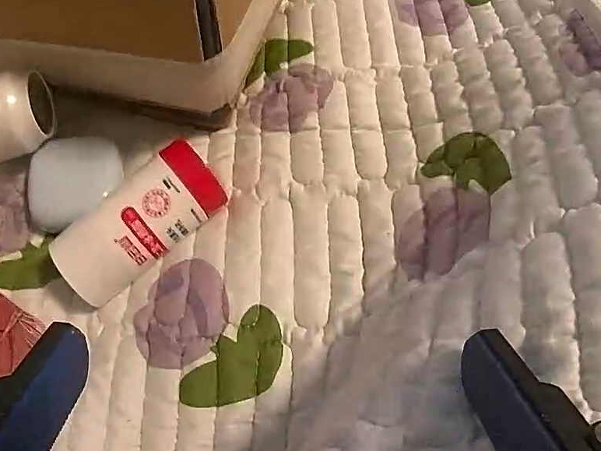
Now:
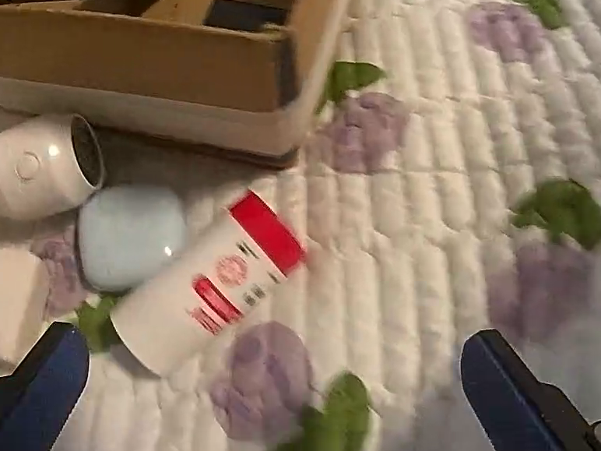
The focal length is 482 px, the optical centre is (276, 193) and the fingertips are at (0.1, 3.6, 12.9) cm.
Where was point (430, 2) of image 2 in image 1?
out of view
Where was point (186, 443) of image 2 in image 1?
[109, 370]
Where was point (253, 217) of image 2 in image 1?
[180, 160]
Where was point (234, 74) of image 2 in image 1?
[163, 23]
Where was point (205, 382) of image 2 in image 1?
[131, 312]
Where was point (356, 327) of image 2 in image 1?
[271, 265]
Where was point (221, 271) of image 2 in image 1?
[146, 203]
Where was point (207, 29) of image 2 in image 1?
out of view
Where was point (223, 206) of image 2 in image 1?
[156, 152]
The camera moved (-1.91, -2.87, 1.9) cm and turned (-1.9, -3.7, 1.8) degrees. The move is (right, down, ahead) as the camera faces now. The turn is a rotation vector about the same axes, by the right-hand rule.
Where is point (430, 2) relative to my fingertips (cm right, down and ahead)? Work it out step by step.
Match in image 1: out of view, so can't triangulate
Depth by eye: about 23.7 cm
Right of the camera: about 8.4 cm
Down from the camera: about -10.3 cm
Offset = (right, down, depth) - fingertips = (8.4, -10.3, 23.7) - (0.1, 3.6, 12.9) = (8.3, -13.9, 10.8) cm
Between the fingers? no
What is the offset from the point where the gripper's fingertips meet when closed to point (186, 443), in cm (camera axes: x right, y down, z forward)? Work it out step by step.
Match in image 1: (109, 370)
Lens distortion: too large to triangulate
Depth by eye: about 16.5 cm
Right of the camera: about -3.5 cm
Down from the camera: about 9.6 cm
Offset = (right, down, depth) - fingertips = (-3.5, 9.6, 16.5) - (0.1, 3.6, 12.9) = (-3.6, 6.0, 3.6) cm
Between the fingers? no
